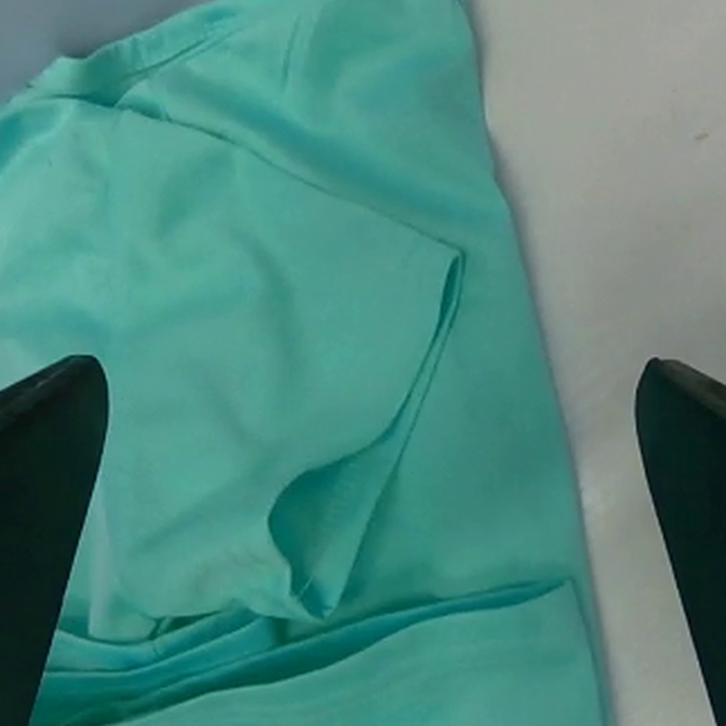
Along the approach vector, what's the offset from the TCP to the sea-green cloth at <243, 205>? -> Estimated 13.6 cm.
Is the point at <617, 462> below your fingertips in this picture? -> Yes.
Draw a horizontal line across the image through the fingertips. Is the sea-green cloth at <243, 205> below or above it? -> The sea-green cloth at <243, 205> appears above the fingertips in the image.
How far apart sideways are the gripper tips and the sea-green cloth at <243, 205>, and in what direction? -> 4.3 cm left to line up with the sea-green cloth at <243, 205>.
